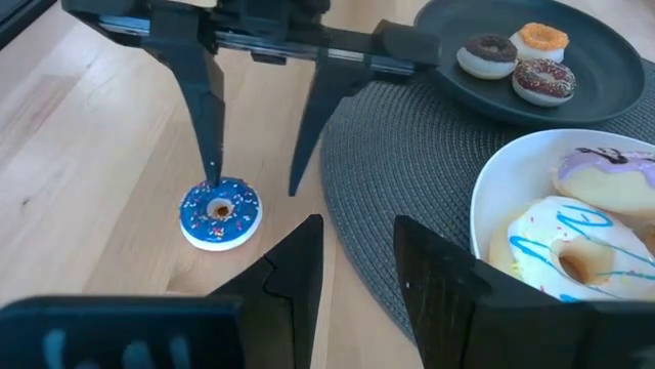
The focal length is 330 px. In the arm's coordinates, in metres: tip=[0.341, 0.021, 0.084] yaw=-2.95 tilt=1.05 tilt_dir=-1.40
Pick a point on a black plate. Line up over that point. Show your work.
Black plate: pixel (604, 63)
Spot straight below the gripper: (340, 324)
Error right in the picture ≈ 0.237 m
Error up in the picture ≈ 0.217 m
Picture right, in the arm's axes = (cos(yaw), sin(yaw)) = (cos(-2.95), sin(-2.95)) = (-0.982, -0.190)
Picture up, in the arm's axes = (-sin(yaw), cos(yaw)) = (0.190, -0.982)
Move = error right × picture right + error up × picture up = 0.237 × (-0.982, -0.190) + 0.217 × (0.190, -0.982) = (-0.192, -0.258) m
Target = tip + move = (0.341, 0.021) + (-0.192, -0.258) = (0.149, -0.237) m
Distance to move = √((-0.192)² + (-0.258)²) = 0.322 m
Already lined up (within 0.02 m)? 0.322 ≥ 0.02, so no
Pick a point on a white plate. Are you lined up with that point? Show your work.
White plate: pixel (483, 215)
Spot straight below the gripper: (340, 324)
Error right in the picture ≈ 0.089 m
Error up in the picture ≈ 0.062 m
Picture right, in the arm's axes = (cos(yaw), sin(yaw)) = (cos(-2.95), sin(-2.95)) = (-0.982, -0.190)
Picture up, in the arm's axes = (-sin(yaw), cos(yaw)) = (0.190, -0.982)
Move = error right × picture right + error up × picture up = 0.089 × (-0.982, -0.190) + 0.062 × (0.190, -0.982) = (-0.076, -0.078) m
Target = tip + move = (0.341, 0.021) + (-0.076, -0.078) = (0.265, -0.057) m
Distance to move = √((-0.076)² + (-0.078)²) = 0.109 m
Lined up (within 0.02 m)? 0.109 ≥ 0.02, so no
